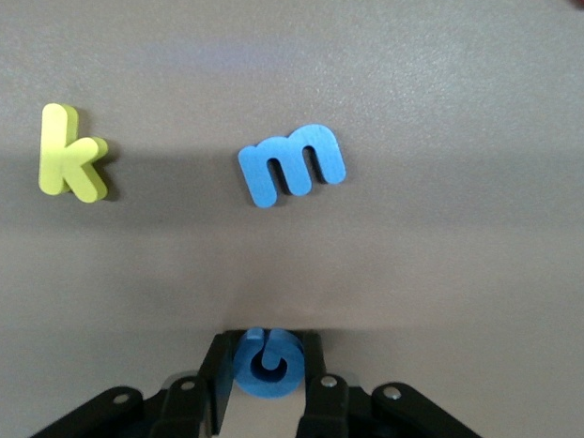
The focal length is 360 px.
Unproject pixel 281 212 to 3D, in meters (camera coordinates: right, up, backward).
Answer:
(-0.004, 0.003, -0.147)

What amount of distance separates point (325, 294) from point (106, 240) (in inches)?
3.68

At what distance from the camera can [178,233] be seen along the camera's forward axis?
14.8 centimetres

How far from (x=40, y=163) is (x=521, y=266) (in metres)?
0.20

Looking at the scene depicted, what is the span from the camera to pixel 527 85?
13.6 cm

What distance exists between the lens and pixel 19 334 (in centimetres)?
15.8

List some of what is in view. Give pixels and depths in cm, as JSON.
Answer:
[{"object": "round blue letter", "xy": [268, 368], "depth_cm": 15.1}]

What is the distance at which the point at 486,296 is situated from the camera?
15.5 cm

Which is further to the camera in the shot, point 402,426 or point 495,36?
point 495,36

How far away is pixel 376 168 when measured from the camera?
0.469ft

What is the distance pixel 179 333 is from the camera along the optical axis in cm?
15.8

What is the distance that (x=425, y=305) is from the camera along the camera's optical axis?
0.16 meters

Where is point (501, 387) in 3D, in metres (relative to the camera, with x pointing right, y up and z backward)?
(0.097, -0.078, -0.165)

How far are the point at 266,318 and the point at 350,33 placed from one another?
118mm

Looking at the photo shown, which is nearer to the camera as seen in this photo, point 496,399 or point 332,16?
point 332,16

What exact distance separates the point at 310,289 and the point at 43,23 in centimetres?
14.2

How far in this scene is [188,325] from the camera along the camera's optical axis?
15.7 cm
